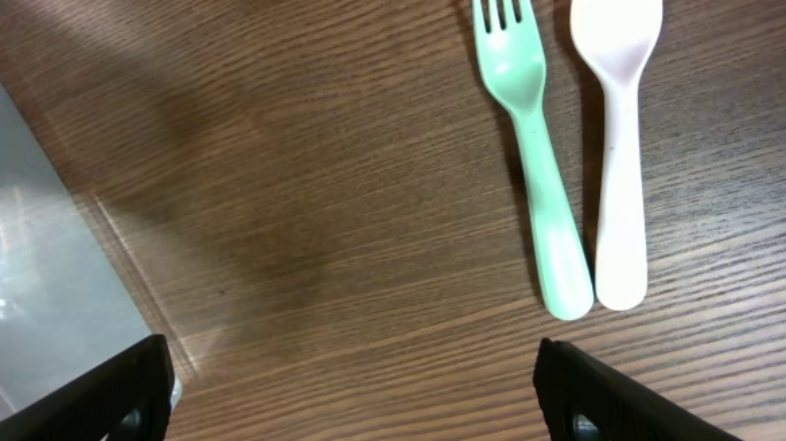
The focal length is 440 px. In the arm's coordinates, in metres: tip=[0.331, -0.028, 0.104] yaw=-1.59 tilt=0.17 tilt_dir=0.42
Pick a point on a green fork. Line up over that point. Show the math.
Green fork: at (533, 186)
Going straight down, the gripper lands at: (383, 204)
Error right in the picture ≈ 0.065 m
Error up in the picture ≈ 0.013 m
Picture right, in the arm's axes = (cos(yaw), sin(yaw)) = (cos(-1.59), sin(-1.59)) = (-0.019, -1.000)
Picture up, in the arm's axes = (-sin(yaw), cos(yaw)) = (1.000, -0.019)
Move = error right × picture right + error up × picture up = 0.065 × (-0.019, -1.000) + 0.013 × (1.000, -0.019) = (0.012, -0.065) m
New position = tip + move = (0.331, -0.028) + (0.012, -0.065) = (0.343, -0.093) m
Length of the move = √(0.012² + (-0.065)²) = 0.066 m
Lined up already (within 0.02 m)? 0.066 ≥ 0.02, so no
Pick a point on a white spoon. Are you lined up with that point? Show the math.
White spoon: at (618, 159)
Going straight down, the gripper lands at: (383, 204)
Error right in the picture ≈ 0.098 m
Error up in the picture ≈ 0.026 m
Picture right, in the arm's axes = (cos(yaw), sin(yaw)) = (cos(-1.59), sin(-1.59)) = (-0.019, -1.000)
Picture up, in the arm's axes = (-sin(yaw), cos(yaw)) = (1.000, -0.019)
Move = error right × picture right + error up × picture up = 0.098 × (-0.019, -1.000) + 0.026 × (1.000, -0.019) = (0.024, -0.098) m
New position = tip + move = (0.331, -0.028) + (0.024, -0.098) = (0.355, -0.126) m
Length of the move = √(0.024² + (-0.098)²) = 0.101 m
Lined up (within 0.02 m)? 0.101 ≥ 0.02, so no
